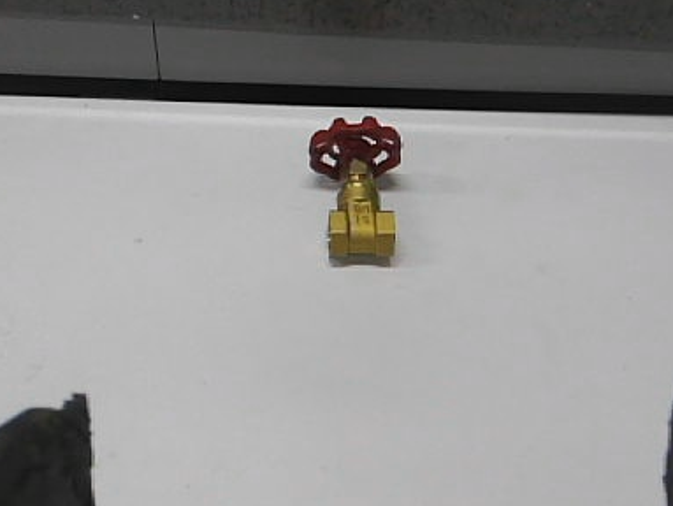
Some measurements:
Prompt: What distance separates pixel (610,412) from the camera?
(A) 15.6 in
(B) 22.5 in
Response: (A) 15.6 in

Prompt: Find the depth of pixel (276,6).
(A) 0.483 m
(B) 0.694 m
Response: (A) 0.483 m

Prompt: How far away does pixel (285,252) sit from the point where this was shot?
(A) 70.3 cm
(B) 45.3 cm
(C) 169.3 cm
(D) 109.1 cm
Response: (B) 45.3 cm

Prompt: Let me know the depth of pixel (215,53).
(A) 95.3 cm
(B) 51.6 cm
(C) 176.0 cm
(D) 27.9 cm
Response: (B) 51.6 cm

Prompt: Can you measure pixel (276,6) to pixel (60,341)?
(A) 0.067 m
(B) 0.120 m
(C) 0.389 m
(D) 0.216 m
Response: (D) 0.216 m

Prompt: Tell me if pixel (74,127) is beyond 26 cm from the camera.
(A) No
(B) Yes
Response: (B) Yes

